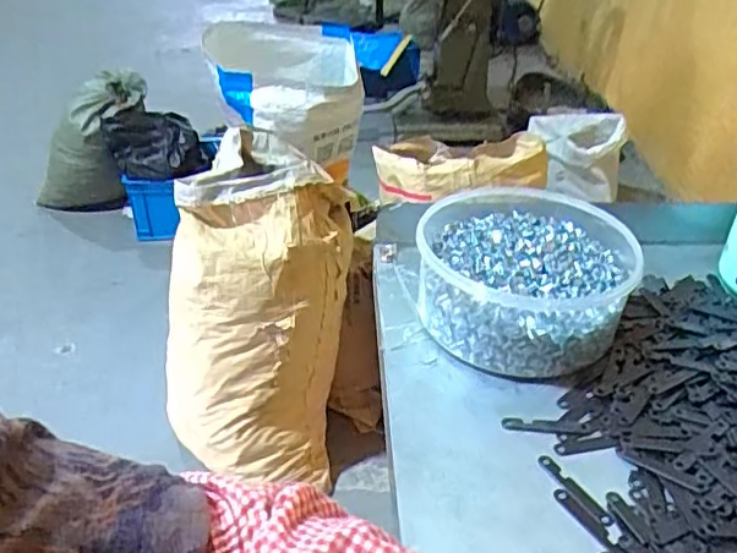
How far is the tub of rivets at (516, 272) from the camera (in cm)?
49.9
